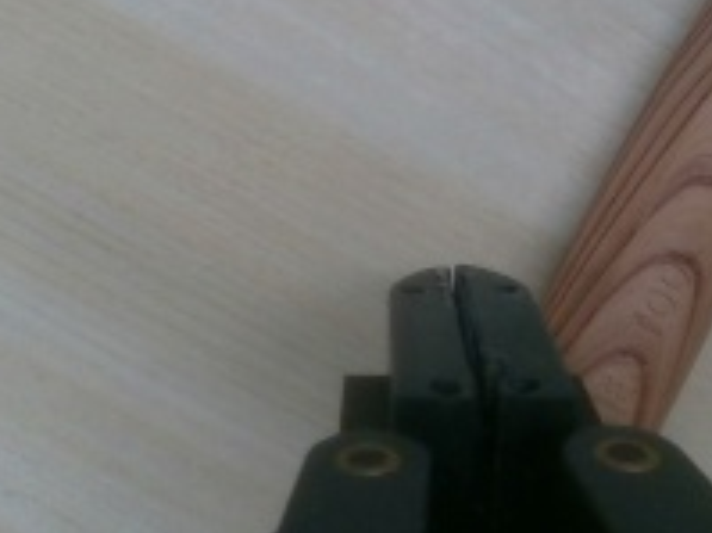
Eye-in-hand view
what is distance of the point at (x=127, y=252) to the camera roughly 12.6 centimetres
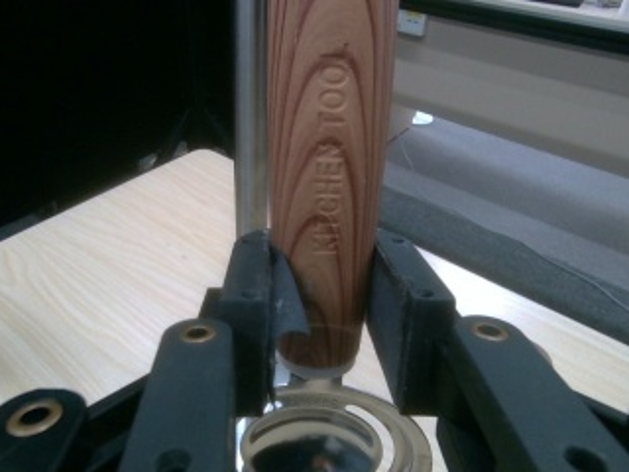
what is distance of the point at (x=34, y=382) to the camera roughly 35.0 centimetres
